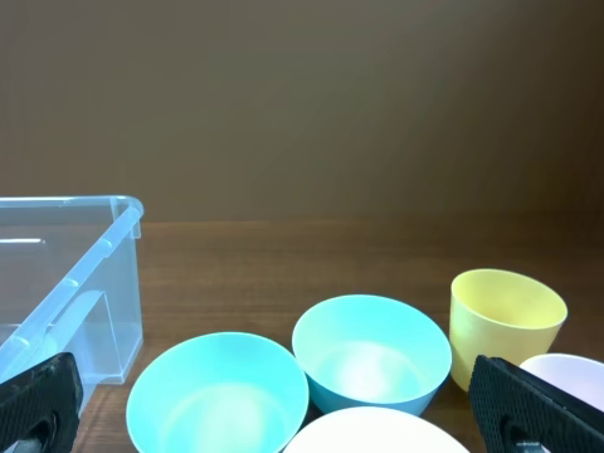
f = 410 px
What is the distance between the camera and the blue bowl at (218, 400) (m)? 0.317
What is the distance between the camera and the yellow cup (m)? 0.338
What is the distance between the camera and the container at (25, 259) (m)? 0.357
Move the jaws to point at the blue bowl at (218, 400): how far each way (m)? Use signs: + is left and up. 0.054, -0.185
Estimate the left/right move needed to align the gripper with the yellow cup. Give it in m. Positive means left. -0.184
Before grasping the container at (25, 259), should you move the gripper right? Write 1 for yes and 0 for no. 0
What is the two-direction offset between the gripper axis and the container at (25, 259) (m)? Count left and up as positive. 0.231, -0.105
